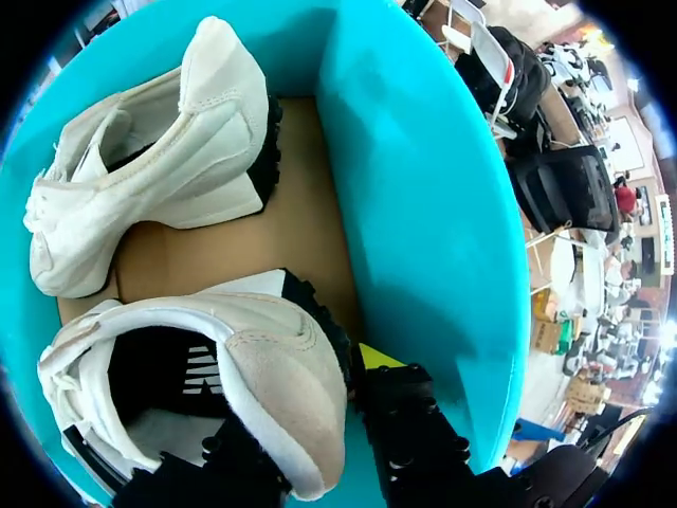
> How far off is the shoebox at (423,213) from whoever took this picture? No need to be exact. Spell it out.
Seventy-nine millimetres
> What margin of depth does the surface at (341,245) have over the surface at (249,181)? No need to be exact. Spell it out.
Forty-eight millimetres
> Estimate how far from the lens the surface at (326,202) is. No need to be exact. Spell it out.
One hundred seventy-two millimetres
